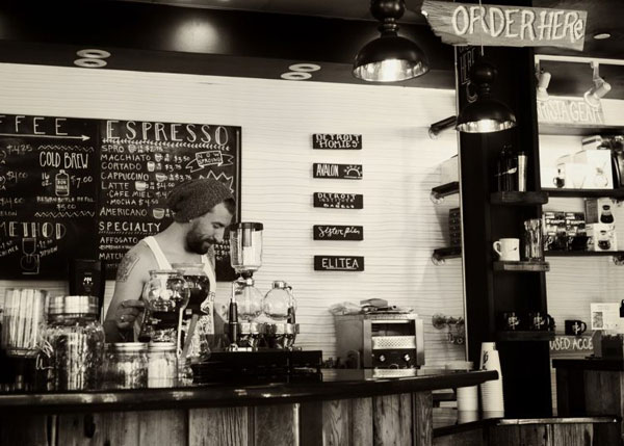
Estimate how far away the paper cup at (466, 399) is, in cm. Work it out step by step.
Edge pixels: (468, 386), (468, 411)
Physical size ~ 13.5 cm
Size in pixels = 411 - 386 = 25 px
Focal length ~ 850 px
Distance from the camera = focal length * physical size / size in pixels = 850 * 13.5 / 25 = 459.0 cm
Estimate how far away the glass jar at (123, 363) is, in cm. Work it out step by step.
Edge pixels: (125, 342), (125, 389)
Physical size ~ 12.8 cm
Size in pixels = 389 - 342 = 47 px
Distance from the camera = focal length * physical size / size in pixels = 850 * 12.8 / 47 = 231.5 cm
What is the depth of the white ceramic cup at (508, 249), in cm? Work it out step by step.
Edge pixels: (493, 249), (520, 249)
Physical size ~ 16.1 cm
Size in pixels = 520 - 493 = 27 px
Distance from the camera = focal length * physical size / size in pixels = 850 * 16.1 / 27 = 506.9 cm
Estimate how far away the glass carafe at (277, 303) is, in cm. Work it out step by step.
Edge pixels: (279, 280), (279, 321)
Physical size ~ 15.8 cm
Size in pixels = 321 - 280 = 41 px
Distance from the camera = focal length * physical size / size in pixels = 850 * 15.8 / 41 = 327.6 cm
